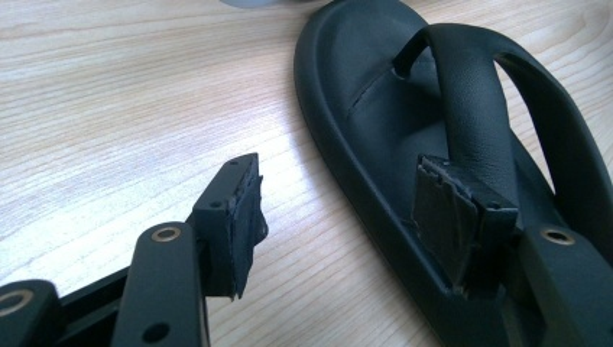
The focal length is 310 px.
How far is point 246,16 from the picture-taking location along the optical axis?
18.7 cm

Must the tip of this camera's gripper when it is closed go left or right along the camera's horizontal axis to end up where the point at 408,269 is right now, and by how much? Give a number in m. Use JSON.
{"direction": "right", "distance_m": 0.035}

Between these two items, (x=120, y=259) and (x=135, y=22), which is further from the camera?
(x=135, y=22)

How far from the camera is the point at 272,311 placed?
0.446 ft

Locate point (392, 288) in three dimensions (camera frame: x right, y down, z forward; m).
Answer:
(0.042, 0.057, 0.155)

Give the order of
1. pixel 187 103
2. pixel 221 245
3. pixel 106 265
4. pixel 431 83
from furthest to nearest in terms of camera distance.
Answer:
pixel 431 83, pixel 187 103, pixel 106 265, pixel 221 245

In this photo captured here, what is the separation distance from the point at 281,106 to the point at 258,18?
0.062m

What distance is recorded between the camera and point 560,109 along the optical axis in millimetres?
156

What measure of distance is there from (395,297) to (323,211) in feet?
0.179

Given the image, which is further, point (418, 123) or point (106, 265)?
point (418, 123)

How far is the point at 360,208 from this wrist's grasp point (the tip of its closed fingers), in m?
0.043

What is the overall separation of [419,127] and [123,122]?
0.152m

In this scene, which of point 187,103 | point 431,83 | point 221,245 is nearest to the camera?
point 221,245

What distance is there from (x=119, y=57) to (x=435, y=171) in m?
0.157

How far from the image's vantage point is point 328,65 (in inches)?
6.64

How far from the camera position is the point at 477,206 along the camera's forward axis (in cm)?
7.3

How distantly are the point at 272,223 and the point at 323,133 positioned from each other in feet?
0.165

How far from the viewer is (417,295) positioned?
140 millimetres

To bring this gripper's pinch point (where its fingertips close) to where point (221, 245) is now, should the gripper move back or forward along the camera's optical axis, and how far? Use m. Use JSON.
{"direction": "back", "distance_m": 0.038}

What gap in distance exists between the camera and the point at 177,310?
50 millimetres

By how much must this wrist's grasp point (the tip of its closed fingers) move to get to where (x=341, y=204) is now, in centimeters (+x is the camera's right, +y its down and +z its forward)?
(0.8, 1.4, 5.1)

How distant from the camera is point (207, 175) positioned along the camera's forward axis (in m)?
0.148

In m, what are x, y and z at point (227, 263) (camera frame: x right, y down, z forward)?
(-0.019, 0.022, 0.075)

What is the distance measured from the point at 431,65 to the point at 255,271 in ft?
0.514

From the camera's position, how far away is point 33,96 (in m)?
0.139

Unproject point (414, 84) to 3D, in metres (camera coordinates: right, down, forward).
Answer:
(0.063, -0.053, 0.185)

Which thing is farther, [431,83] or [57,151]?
[431,83]
